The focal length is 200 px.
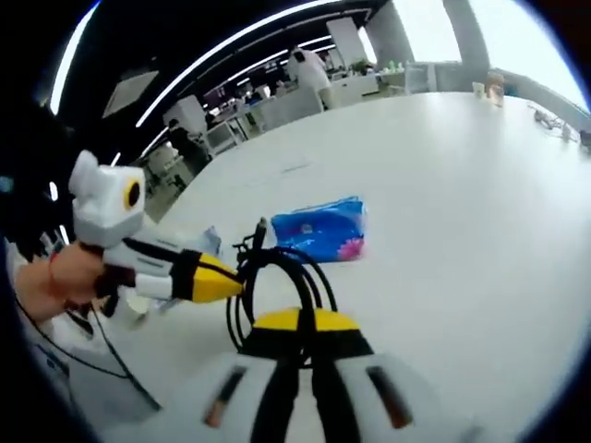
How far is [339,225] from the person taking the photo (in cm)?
25.7

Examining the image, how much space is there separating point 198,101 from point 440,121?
6.430 metres

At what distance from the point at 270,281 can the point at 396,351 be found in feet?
0.591

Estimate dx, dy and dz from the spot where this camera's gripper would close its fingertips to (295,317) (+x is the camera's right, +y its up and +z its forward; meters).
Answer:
(-0.015, 0.007, -0.036)

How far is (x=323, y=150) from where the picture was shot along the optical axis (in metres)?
0.492

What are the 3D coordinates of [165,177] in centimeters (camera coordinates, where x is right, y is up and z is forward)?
(-379.9, 128.5, 423.8)

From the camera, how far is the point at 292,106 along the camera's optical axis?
3.799 feet

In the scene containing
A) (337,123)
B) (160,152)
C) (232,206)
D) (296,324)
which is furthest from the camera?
(160,152)

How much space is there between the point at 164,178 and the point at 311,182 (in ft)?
18.530

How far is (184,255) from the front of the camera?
15.6 cm

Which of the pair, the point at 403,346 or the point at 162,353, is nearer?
the point at 403,346

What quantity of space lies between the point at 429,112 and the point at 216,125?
277.0cm

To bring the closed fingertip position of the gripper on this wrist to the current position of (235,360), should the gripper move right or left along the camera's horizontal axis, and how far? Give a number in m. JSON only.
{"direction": "left", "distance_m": 0.035}

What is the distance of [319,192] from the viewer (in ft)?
1.177

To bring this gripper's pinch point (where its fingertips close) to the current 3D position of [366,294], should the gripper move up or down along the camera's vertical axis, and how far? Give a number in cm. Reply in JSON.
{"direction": "down", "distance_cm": 2.0}

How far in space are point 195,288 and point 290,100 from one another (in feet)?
4.436

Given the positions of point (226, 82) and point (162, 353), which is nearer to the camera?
point (162, 353)

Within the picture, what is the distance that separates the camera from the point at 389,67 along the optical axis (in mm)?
2209

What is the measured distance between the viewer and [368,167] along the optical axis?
1.173 feet

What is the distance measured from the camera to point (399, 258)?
0.666 feet

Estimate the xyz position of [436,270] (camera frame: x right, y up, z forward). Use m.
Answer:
(0.145, -0.051, 0.172)

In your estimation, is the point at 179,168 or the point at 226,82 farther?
the point at 179,168

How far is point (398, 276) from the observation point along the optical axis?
0.620 feet

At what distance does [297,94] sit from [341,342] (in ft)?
4.570

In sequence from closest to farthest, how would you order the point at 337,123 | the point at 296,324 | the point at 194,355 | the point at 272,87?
the point at 296,324
the point at 194,355
the point at 337,123
the point at 272,87

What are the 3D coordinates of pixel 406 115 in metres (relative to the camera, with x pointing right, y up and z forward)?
(0.341, 0.359, 0.501)

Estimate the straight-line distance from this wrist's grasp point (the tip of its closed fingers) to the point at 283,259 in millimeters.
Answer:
49
